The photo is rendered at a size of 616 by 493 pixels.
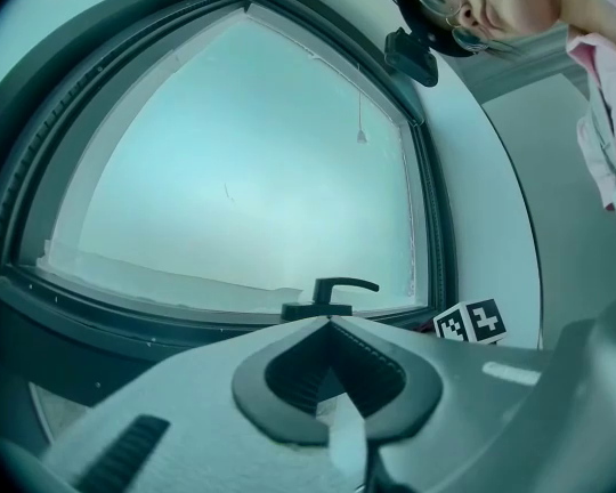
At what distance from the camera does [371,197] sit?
1.324ft

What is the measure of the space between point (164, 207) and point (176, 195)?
20mm

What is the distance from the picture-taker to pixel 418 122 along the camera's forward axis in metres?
0.538

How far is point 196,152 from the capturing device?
0.205 metres

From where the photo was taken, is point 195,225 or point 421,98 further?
point 421,98

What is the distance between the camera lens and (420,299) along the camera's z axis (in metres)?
0.451

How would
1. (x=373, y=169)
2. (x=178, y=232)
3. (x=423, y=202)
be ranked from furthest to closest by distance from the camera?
(x=423, y=202) → (x=373, y=169) → (x=178, y=232)

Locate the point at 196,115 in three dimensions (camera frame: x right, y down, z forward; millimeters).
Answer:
(-178, -198, 203)

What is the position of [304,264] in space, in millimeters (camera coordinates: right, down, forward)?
(-7, 29, 278)

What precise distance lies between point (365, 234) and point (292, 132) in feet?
0.864

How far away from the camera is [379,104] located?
0.514 metres

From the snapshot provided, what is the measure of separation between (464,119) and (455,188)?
34.0 cm

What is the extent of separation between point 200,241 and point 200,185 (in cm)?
7.6

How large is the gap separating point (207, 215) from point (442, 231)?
611mm

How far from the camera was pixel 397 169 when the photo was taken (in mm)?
519

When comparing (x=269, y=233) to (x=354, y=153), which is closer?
(x=269, y=233)

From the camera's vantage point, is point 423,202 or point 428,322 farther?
point 423,202

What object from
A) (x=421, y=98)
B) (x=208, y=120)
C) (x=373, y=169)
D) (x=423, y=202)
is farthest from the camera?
(x=421, y=98)

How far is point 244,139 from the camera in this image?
0.801 feet

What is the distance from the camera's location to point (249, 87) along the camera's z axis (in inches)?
9.93

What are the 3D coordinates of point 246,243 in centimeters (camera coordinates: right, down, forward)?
(-8.4, -0.3, 23.4)

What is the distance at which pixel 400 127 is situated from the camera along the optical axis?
1.926 feet

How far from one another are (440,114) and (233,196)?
36.26 inches
